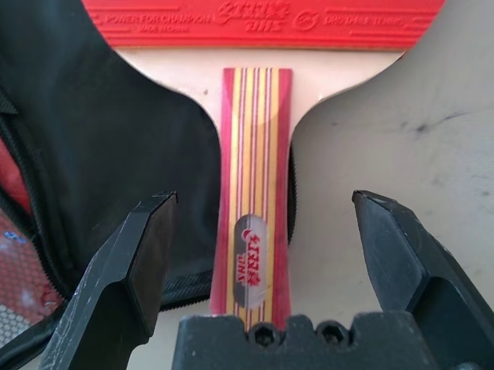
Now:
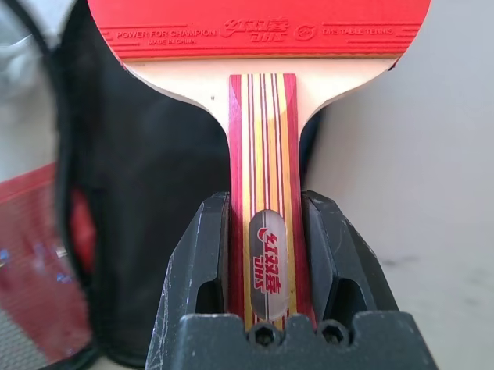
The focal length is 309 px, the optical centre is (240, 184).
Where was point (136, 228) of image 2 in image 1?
[64, 151]
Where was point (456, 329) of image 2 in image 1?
out of view
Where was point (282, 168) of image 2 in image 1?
moved
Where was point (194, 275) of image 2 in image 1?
on the gripper
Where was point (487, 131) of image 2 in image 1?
out of view
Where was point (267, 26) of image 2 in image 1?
moved
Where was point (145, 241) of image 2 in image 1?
[81, 164]
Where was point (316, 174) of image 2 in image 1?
hidden
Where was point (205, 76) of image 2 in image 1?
moved
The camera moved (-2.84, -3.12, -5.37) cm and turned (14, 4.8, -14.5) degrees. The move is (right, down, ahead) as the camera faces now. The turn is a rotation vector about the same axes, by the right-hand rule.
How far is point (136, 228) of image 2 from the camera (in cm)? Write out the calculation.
Match in image 1: (64, 151)
Lens distortion: small
Corrected for the turn = (64, 151) rotated by (-14, -4.8, 14.5) degrees = (36, 178)
Shift in x = 36 − 136 = -100 px
Pixels from centre = 36 − 240 = -204 px
Depth = (focal length × move right − pixels from centre × move ahead) ÷ shift = (309 × (-2.84) − (-204) × (-5.37)) ÷ (-100) = (-877.56 − 1095.48) ÷ (-100) = -1973.04 ÷ (-100) = 19.7 cm
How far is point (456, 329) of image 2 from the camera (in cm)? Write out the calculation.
Match in image 1: out of view, so can't triangulate
Depth ≈ 17.6 cm
